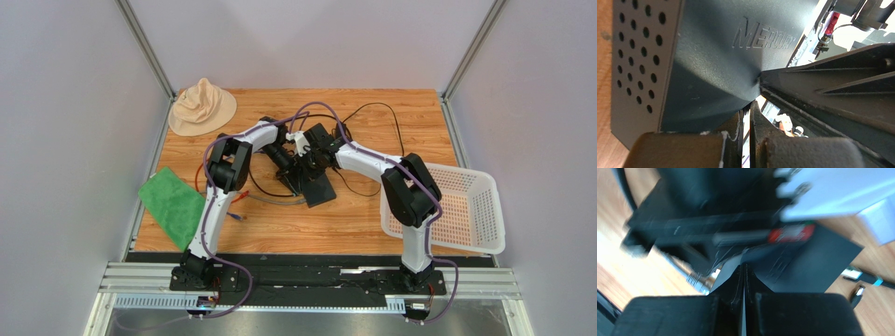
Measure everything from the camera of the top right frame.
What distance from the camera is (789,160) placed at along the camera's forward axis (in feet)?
0.097

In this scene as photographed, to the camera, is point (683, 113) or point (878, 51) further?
point (878, 51)

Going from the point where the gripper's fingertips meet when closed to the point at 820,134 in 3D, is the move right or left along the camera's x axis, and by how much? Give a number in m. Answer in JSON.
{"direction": "right", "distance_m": 0.038}

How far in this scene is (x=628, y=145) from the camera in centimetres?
6.9

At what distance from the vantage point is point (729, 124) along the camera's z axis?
87mm

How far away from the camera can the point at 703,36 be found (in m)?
0.049

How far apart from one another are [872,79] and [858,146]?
0.032m

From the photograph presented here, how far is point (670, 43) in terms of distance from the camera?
0.043 meters

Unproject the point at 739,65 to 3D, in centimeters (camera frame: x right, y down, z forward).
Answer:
(-0.4, -1.0, 7.6)

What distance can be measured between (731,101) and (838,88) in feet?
0.189

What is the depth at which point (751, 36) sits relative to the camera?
0.072 meters

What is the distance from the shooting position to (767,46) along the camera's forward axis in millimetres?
93

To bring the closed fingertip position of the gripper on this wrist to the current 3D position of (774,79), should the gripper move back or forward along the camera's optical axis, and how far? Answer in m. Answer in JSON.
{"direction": "back", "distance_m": 0.059}

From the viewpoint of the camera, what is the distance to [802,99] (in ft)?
0.250

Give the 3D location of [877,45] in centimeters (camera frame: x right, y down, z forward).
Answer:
(7.1, -2.2, 8.2)

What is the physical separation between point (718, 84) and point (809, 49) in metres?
0.523

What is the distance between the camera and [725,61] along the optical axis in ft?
0.214

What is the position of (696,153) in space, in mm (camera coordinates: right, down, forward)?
(-10, 14, 30)

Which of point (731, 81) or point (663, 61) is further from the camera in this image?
point (731, 81)

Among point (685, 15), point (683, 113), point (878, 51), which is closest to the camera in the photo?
point (685, 15)

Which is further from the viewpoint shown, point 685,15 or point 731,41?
point 731,41

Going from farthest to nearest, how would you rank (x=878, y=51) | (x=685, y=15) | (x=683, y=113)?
(x=878, y=51), (x=683, y=113), (x=685, y=15)

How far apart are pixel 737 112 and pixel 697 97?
0.050 meters

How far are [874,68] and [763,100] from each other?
8.94 inches

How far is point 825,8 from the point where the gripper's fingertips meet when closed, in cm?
36.7

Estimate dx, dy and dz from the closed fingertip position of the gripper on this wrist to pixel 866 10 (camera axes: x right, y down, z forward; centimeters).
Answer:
(28.5, -19.7, 20.7)
